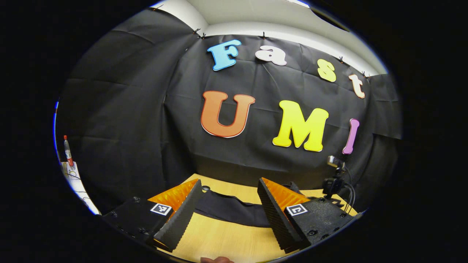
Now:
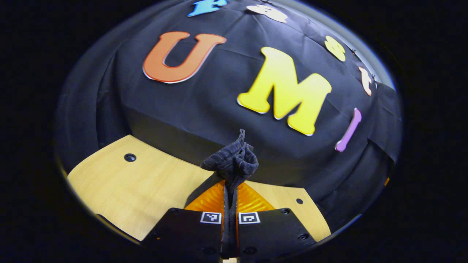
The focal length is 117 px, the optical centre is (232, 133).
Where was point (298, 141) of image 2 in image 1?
[313, 157]
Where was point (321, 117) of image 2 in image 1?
[326, 136]
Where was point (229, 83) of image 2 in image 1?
[265, 132]
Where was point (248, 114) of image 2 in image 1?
[280, 149]
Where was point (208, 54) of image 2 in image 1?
[248, 114]
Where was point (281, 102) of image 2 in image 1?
[297, 137]
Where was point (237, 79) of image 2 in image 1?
[269, 129]
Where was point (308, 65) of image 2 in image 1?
[309, 103]
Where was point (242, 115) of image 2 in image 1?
[277, 150]
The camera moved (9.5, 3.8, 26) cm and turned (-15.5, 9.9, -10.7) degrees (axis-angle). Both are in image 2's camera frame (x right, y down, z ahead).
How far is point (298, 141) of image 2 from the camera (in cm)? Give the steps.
In image 1: (313, 157)
Lens distortion: too large to triangulate
Depth by eye ≈ 41.3 cm
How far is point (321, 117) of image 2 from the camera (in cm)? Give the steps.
In image 1: (326, 136)
Lens distortion: too large to triangulate
Depth by eye ≈ 38.5 cm
